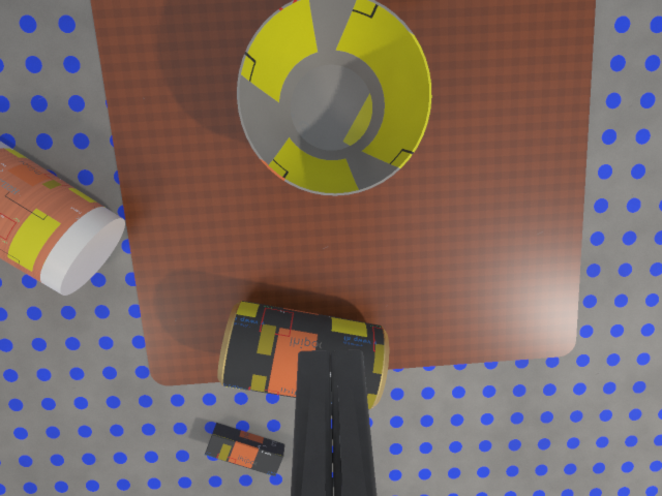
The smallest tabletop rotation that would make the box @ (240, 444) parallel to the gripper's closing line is 22°.
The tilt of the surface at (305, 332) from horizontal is 55°.
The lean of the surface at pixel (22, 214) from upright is 67°.
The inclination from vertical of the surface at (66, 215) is 42°.
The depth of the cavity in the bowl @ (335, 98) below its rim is 5.8 centimetres.
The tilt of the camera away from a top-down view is 12°.
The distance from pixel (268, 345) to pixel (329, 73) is 20.6 centimetres.
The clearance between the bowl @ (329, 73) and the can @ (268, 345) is 10.0 centimetres.
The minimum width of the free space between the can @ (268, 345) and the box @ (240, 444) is 6.3 centimetres.
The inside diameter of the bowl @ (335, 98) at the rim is 12.0 centimetres.
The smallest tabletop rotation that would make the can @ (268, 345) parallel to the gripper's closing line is 12°.
